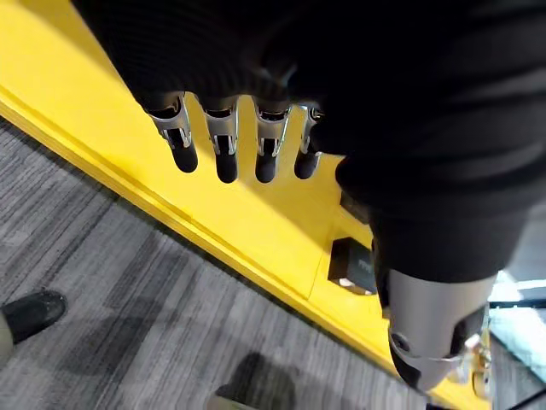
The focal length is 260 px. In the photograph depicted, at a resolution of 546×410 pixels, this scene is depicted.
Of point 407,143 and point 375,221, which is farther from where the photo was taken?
point 375,221

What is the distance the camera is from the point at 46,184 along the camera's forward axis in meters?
0.527

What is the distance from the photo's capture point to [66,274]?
0.512 m

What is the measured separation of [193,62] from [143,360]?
0.645 metres

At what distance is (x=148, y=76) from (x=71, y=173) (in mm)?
628

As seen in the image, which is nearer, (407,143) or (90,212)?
(407,143)

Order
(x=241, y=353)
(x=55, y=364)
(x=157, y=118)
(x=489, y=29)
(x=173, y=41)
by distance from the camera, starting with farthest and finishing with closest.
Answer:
(x=241, y=353) > (x=55, y=364) > (x=157, y=118) > (x=173, y=41) > (x=489, y=29)

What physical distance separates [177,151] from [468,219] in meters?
0.140

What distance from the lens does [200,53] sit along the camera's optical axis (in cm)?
6.7

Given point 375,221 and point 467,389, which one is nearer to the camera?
point 375,221

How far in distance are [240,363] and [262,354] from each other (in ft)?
0.216

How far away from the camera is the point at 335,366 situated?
2.688 ft

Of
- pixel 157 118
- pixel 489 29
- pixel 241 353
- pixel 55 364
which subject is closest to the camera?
pixel 489 29

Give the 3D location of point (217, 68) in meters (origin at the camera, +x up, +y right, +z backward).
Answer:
(0.040, -0.017, -0.071)

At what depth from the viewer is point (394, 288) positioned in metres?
0.099

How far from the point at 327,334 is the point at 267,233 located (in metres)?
0.504

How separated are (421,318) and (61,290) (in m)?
0.633

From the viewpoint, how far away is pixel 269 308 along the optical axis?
0.734 meters

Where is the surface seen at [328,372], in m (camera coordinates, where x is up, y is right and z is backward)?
(-0.492, 0.156, -0.797)

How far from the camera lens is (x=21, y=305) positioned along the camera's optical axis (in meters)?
0.457

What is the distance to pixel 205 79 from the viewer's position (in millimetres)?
76

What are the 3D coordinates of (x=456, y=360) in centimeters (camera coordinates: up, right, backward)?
(-8.0, 9.7, -13.9)

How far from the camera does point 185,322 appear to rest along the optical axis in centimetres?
60.5
